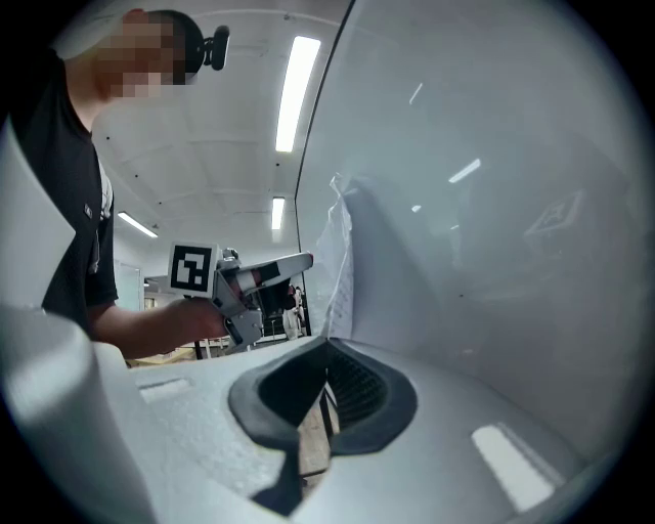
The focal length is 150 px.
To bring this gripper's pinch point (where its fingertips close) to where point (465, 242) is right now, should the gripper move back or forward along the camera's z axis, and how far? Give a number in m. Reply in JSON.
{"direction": "back", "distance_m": 0.030}

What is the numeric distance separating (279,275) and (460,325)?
0.204m

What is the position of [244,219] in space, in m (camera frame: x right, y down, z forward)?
(-2.474, -1.185, 4.094)

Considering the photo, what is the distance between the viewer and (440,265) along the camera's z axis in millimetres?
95

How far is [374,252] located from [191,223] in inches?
206.07

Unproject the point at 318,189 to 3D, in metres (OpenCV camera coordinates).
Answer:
(-0.026, -0.180, 0.374)

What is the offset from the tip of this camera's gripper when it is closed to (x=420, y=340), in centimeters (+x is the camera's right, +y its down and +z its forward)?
(8.5, 1.6, 0.6)

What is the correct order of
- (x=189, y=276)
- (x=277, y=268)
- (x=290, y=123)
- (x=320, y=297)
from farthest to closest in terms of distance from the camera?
(x=290, y=123) > (x=320, y=297) > (x=277, y=268) > (x=189, y=276)

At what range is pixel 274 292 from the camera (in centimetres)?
24.5

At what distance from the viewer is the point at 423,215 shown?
0.106 meters

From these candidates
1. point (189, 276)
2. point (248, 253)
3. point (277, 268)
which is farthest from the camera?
point (248, 253)

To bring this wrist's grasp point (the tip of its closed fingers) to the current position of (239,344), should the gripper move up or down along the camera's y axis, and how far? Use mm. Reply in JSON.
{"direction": "down", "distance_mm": 64}

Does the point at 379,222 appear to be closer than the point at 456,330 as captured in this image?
No

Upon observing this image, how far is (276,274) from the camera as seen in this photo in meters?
0.207

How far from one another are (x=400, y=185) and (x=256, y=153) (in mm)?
3171

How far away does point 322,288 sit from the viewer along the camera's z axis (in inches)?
16.25

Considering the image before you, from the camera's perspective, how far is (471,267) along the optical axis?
0.074m

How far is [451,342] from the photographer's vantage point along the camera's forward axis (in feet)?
0.276

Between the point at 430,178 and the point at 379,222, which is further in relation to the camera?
the point at 379,222

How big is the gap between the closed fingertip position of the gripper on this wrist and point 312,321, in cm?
55.2

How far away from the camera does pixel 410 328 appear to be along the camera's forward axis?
0.403 feet

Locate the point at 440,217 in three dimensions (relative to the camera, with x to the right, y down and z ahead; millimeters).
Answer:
(77, -30, 91)

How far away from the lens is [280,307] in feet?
0.836

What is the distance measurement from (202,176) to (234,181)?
0.712 m

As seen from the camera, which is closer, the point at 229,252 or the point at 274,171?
the point at 229,252

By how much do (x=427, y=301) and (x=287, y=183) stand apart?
11.961 ft

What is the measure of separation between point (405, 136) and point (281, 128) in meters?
1.763
